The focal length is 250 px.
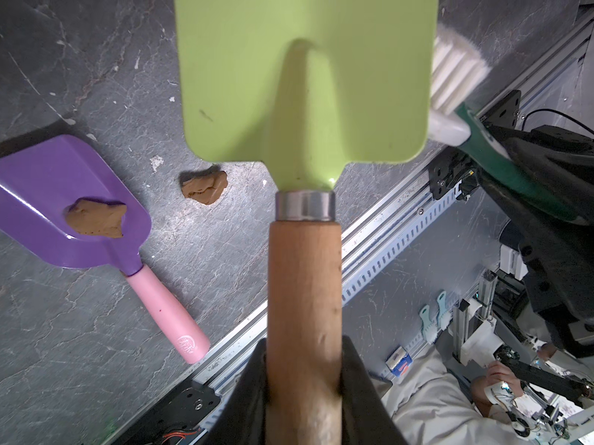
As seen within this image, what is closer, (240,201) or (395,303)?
(240,201)

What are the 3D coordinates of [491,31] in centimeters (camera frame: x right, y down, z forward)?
(24.3, -22.4, 29.5)

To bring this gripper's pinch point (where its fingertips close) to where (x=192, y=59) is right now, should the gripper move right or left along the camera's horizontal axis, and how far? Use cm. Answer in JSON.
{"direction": "left", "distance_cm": 2.8}

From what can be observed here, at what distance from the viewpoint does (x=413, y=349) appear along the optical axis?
2.191ft

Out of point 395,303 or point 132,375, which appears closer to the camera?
point 132,375

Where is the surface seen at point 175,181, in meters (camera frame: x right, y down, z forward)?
(-0.097, -0.031, 0.200)

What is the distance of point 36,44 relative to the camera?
13.6 cm

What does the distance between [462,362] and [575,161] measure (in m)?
1.051

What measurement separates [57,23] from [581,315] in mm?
295

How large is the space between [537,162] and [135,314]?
301 mm

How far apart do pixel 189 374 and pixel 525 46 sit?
0.611 m

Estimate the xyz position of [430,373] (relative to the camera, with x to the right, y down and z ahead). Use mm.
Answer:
(463, 488, 869)

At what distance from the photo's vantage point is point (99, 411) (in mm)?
266

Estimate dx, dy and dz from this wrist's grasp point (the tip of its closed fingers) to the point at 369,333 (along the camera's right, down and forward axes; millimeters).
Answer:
(138, 153, 392)

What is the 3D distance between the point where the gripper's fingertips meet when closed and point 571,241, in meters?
0.121

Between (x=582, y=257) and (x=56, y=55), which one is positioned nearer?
(x=582, y=257)

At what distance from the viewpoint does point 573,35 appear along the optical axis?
38.9cm

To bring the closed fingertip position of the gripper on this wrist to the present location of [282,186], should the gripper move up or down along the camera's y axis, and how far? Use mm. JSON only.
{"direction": "up", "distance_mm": 56}

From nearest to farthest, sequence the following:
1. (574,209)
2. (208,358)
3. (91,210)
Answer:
1. (574,209)
2. (91,210)
3. (208,358)

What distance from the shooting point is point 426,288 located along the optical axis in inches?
20.84

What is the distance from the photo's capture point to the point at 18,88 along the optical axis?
140 mm

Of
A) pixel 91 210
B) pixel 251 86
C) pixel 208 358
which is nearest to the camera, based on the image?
pixel 251 86

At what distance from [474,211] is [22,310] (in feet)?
2.083

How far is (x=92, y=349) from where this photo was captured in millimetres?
232

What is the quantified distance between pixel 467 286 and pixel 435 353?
345mm

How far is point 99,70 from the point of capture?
0.498 ft

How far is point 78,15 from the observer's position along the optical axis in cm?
13.8
